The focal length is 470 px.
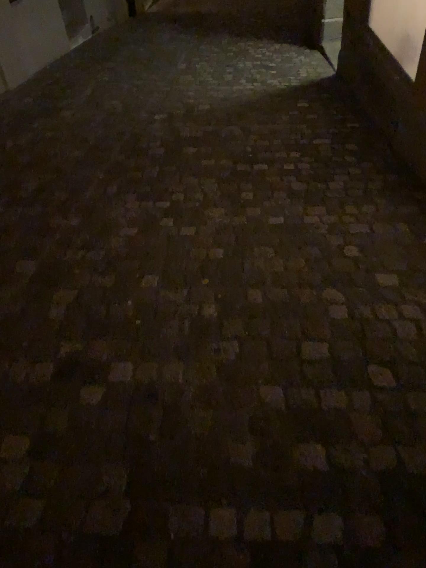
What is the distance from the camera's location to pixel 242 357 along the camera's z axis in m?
1.65

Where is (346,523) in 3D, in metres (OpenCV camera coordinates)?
(0.33, 0.60, 1.16)

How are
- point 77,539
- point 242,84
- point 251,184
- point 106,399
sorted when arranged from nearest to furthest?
1. point 77,539
2. point 106,399
3. point 251,184
4. point 242,84

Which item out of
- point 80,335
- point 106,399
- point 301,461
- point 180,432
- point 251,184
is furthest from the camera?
point 251,184

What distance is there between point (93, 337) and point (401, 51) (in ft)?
8.35

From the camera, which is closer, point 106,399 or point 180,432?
point 180,432

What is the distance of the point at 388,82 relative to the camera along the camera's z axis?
3.06 metres

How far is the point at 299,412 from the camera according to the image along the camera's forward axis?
1457mm

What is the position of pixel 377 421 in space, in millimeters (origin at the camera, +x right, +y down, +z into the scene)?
(490, 426, 1402)

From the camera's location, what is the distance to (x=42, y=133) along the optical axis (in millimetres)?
3582

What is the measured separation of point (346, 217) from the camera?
93.5 inches

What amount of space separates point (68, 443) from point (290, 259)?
1.19 metres

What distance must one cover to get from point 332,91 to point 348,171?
174 centimetres

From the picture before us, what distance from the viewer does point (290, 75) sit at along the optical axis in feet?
15.6

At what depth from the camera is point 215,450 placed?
136 centimetres

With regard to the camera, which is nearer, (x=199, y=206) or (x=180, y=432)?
(x=180, y=432)

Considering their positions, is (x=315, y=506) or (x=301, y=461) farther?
(x=301, y=461)

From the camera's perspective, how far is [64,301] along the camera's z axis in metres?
1.97

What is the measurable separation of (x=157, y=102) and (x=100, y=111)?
0.52 meters

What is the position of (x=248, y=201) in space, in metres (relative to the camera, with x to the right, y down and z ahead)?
(0.20, -0.41, 2.57)

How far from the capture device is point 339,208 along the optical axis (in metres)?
2.45

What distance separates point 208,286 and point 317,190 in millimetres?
1023

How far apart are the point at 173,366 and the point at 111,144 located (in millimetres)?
2227
